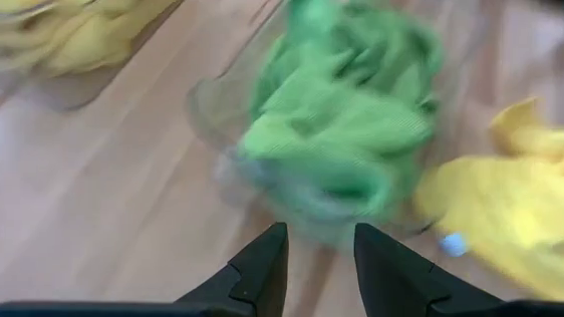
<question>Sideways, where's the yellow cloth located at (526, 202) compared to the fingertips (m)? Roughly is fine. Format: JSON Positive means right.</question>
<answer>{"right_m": 0.21}</answer>
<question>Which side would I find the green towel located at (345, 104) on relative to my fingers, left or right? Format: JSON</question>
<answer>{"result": "right"}</answer>
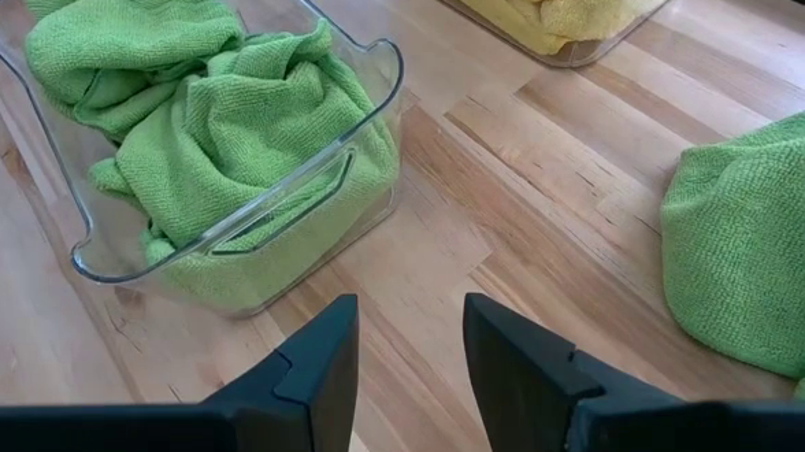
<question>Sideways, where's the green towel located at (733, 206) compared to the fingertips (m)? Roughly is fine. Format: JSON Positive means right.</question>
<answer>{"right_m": 0.16}</answer>
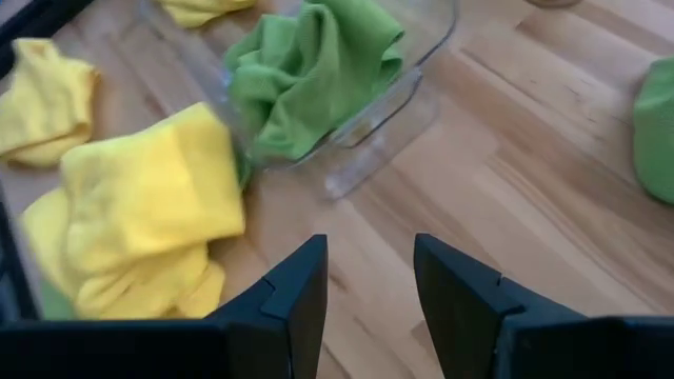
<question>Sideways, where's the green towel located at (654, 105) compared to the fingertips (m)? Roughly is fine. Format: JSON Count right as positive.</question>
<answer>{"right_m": 0.20}</answer>
